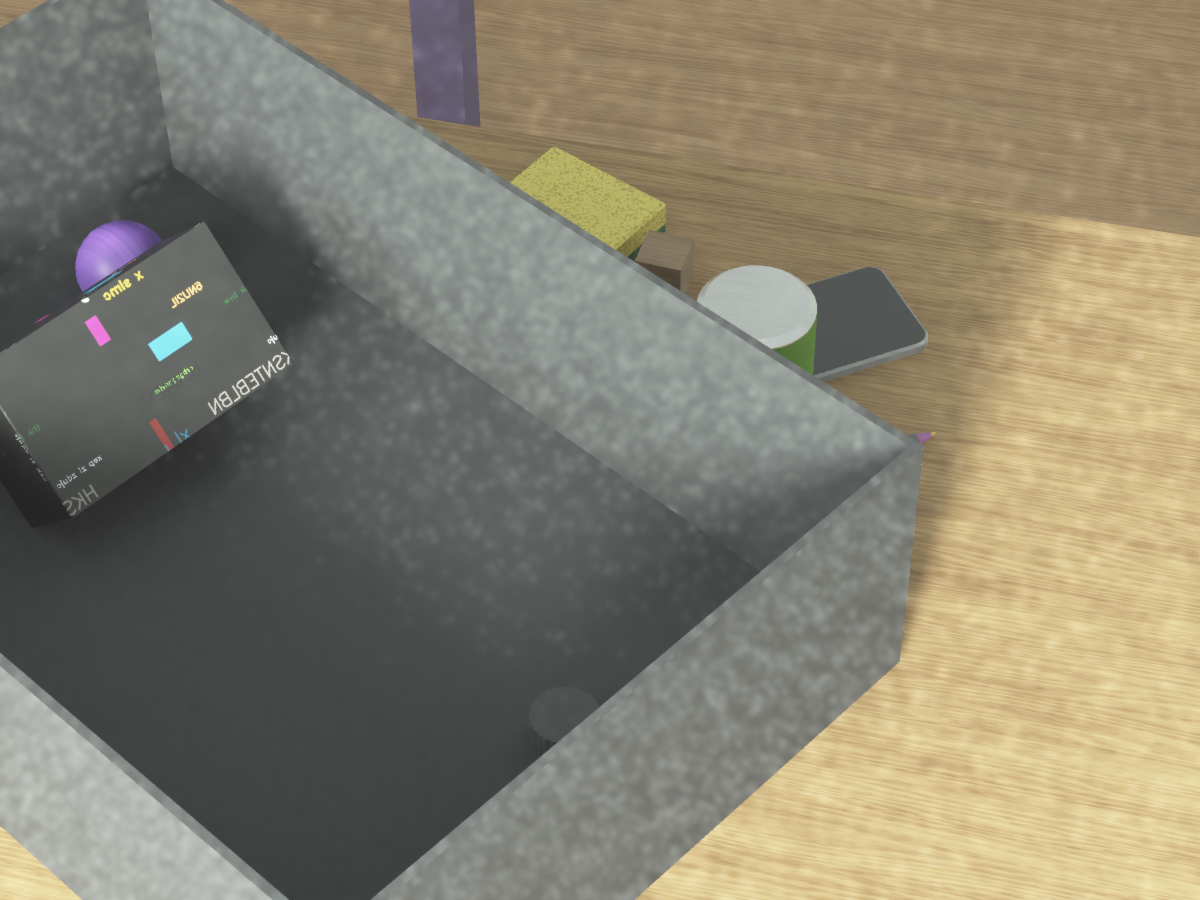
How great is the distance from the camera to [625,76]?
10.716ft

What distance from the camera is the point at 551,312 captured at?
1.542m

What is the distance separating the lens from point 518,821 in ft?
4.094

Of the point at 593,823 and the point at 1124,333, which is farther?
the point at 1124,333

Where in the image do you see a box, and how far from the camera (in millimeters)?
(128, 374), 1534 millimeters

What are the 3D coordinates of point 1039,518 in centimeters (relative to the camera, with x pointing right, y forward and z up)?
(24.8, 156.5, -3.9)

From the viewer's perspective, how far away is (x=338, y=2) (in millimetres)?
3368

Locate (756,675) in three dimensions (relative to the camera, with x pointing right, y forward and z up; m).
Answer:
(0.077, 1.362, -0.111)

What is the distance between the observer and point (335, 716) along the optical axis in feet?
4.820

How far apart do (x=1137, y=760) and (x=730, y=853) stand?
0.222 meters

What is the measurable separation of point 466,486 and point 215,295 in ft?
0.586

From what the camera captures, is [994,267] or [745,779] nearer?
[745,779]

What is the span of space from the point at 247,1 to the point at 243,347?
6.159ft

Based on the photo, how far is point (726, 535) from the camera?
1.541 m

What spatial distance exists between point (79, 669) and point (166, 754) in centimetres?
7.8

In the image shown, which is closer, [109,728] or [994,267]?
[109,728]

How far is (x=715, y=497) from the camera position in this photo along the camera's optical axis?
5.010 ft

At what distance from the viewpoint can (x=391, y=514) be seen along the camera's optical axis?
1567 mm
